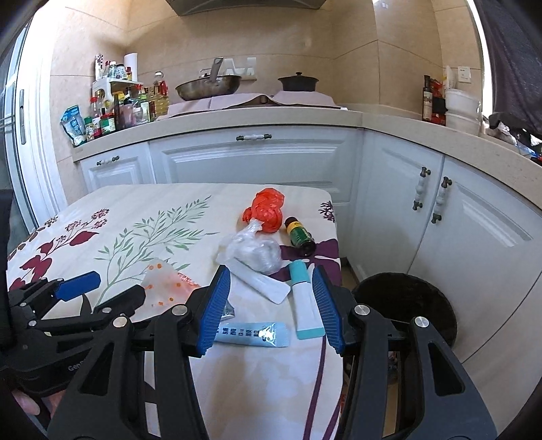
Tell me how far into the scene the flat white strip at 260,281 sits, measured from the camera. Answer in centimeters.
20.2 cm.

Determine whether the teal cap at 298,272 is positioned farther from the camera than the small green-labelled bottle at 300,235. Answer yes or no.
No.

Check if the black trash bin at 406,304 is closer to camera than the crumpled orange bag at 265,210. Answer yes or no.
No.

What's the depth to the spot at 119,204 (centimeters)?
41.3 cm.

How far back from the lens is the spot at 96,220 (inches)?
13.5 in.

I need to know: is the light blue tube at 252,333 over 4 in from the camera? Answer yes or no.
Yes.

